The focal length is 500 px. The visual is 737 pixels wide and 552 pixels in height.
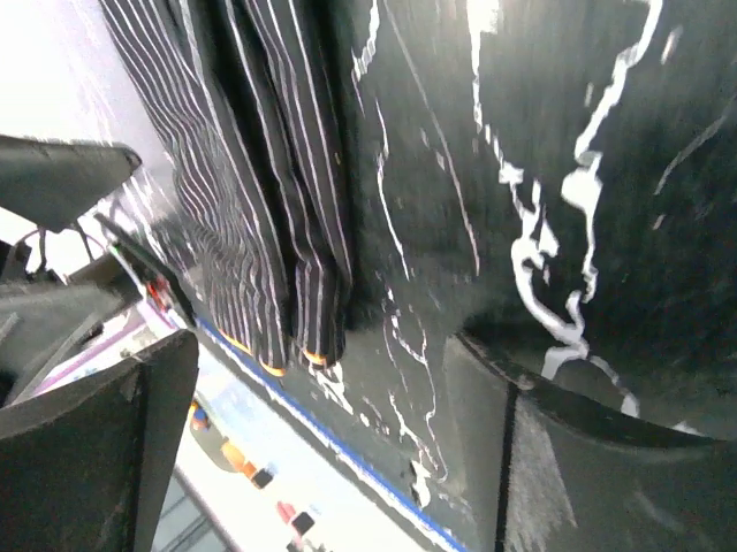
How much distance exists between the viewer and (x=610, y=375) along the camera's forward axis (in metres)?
0.116

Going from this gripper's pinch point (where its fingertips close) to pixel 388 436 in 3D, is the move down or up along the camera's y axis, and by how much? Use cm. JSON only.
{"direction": "down", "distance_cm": 6.2}

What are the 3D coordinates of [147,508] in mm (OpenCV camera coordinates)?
(-48, 51, 106)

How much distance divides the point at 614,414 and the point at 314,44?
3.87 inches

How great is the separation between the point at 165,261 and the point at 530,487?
0.379 m

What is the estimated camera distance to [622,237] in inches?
3.68

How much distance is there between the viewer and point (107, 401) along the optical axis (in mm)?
89

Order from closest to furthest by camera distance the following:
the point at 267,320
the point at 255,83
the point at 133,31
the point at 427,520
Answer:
the point at 255,83, the point at 133,31, the point at 267,320, the point at 427,520

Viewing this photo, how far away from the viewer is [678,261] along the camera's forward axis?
0.088 metres

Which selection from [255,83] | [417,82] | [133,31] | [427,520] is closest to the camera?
[417,82]

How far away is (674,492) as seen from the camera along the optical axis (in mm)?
53

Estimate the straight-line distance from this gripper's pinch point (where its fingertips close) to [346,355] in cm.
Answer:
8.4

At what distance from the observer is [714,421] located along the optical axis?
0.102m

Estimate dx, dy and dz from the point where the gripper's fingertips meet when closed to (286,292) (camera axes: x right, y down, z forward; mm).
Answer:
(-14, -13, 22)

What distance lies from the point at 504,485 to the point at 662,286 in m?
0.048

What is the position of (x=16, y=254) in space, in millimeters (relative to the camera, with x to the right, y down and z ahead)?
(-185, -11, 252)

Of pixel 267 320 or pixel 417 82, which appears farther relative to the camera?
pixel 267 320

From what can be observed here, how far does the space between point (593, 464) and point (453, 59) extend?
7.5 cm

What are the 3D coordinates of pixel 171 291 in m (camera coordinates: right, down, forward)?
(-0.180, 0.014, 0.445)

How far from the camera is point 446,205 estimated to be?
12.3 centimetres

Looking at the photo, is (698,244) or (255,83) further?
(255,83)

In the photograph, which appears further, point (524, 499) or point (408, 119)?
point (408, 119)

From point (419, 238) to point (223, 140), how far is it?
6.2 centimetres

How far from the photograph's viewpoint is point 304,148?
136 millimetres

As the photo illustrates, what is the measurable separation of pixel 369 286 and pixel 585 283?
8.3cm

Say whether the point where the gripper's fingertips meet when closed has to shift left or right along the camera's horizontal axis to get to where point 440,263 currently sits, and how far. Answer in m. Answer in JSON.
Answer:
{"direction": "right", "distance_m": 0.034}

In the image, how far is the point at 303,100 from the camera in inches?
4.90
